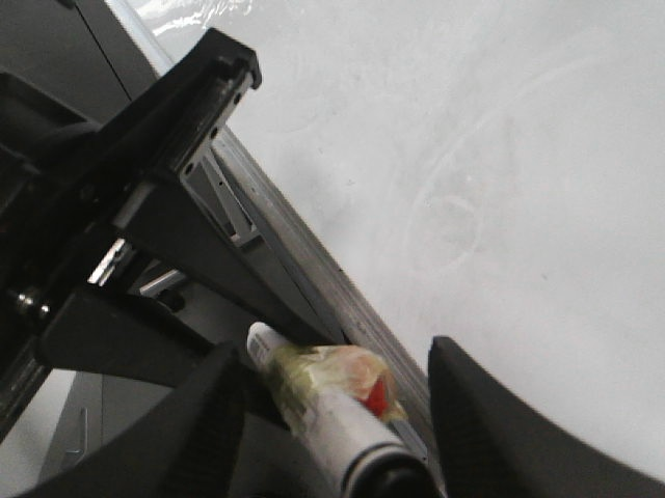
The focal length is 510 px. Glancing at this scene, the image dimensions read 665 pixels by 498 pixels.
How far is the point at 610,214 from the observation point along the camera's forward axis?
187 mm

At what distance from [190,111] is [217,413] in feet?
0.347

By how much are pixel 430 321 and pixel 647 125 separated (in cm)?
11.5

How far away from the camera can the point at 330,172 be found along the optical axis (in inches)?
11.29

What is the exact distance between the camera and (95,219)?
0.153m

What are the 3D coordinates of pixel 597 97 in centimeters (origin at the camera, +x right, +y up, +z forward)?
(9.9, 5.4, 19.5)

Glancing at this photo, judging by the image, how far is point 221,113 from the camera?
0.553 ft

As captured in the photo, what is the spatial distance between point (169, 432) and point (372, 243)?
0.193m

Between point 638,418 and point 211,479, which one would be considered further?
point 638,418

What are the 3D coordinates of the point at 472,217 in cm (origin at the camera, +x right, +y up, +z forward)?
(6.0, 0.9, 22.4)

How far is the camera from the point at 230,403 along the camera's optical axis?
0.322ft

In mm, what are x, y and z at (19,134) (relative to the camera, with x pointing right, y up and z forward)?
(-85, 28, 137)

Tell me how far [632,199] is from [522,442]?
0.472 feet

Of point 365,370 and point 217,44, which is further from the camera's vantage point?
point 217,44

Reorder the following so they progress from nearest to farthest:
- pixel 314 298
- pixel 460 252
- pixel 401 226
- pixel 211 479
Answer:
pixel 211 479 < pixel 460 252 < pixel 401 226 < pixel 314 298

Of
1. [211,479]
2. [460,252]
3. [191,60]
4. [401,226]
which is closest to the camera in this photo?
[211,479]

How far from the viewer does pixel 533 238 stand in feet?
0.673

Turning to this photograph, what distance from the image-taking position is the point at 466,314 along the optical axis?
222 millimetres

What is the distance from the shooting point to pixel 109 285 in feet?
0.492

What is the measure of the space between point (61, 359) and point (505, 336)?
0.160m

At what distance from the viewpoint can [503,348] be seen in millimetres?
209

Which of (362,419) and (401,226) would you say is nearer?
(362,419)
